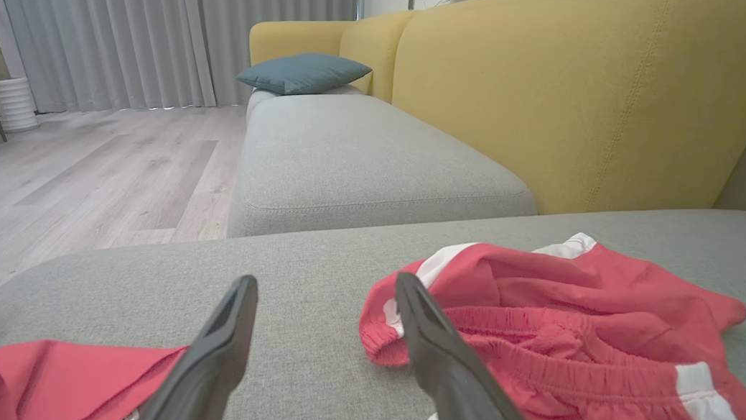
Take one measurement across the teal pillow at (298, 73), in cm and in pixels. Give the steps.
Actual size ≈ 65.5 cm
Endpoints: (237, 76), (370, 71)
Size in the image = √((370 − 237)² + (76 − 71)²) = 133 px
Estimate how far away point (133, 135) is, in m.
2.394
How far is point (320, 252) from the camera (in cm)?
36.9
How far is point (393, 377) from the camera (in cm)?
22.3
